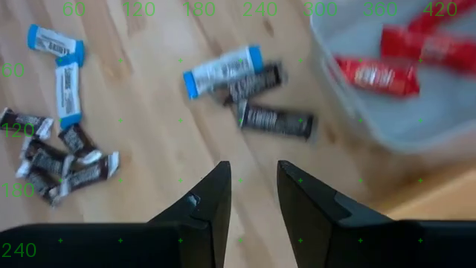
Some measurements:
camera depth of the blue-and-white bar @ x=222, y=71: 0.274 m
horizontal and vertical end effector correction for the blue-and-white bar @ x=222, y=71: left 0.027 m, up 0.025 m
